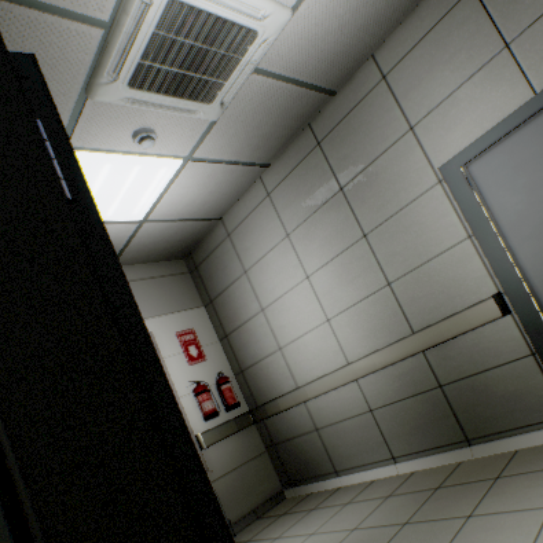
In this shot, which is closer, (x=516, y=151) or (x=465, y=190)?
(x=516, y=151)

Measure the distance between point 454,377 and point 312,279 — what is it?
5.47ft

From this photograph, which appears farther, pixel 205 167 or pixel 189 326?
pixel 189 326

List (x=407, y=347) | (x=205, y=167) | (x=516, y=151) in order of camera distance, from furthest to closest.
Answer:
(x=205, y=167), (x=407, y=347), (x=516, y=151)

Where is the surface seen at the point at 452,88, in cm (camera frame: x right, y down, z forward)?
(134, -132, 324)

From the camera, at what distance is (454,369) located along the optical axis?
11.2ft

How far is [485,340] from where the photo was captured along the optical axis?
3212 millimetres

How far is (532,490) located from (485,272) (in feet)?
5.00

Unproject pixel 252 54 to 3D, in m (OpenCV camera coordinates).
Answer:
(-0.10, -1.41, 3.09)

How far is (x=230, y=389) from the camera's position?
17.0 ft

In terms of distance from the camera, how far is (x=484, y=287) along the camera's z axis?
10.5 ft

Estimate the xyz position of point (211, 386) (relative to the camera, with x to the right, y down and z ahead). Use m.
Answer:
(-0.71, 1.42, 5.30)

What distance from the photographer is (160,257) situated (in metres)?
5.62

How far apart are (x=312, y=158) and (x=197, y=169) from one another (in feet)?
3.50

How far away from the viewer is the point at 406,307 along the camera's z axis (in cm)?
369

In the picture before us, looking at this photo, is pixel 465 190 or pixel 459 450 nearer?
pixel 465 190

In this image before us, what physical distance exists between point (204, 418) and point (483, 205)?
3.61 meters

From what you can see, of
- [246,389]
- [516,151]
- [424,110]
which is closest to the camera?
[516,151]

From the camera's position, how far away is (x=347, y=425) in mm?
4313

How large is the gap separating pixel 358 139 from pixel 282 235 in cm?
127

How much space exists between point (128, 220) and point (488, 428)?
376cm

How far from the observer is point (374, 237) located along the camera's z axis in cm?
385

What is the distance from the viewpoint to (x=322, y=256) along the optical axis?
430 centimetres
